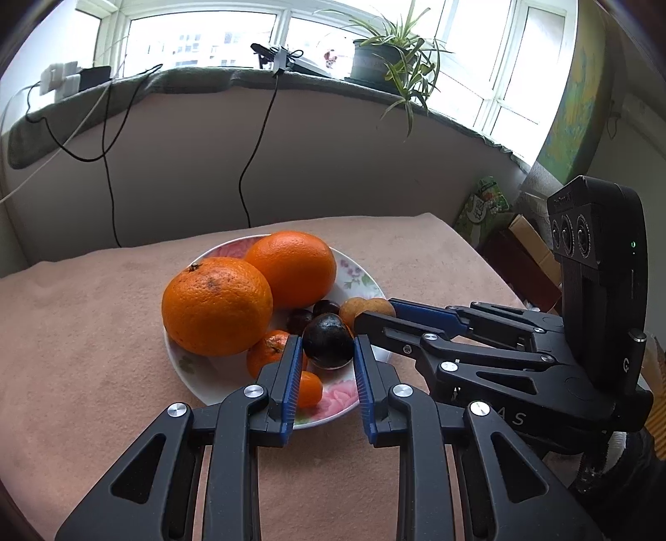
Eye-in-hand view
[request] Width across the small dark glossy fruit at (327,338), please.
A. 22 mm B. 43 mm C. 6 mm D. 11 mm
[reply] A
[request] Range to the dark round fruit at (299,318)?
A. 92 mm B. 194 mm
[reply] B
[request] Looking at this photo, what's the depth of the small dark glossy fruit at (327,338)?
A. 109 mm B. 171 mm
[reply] A
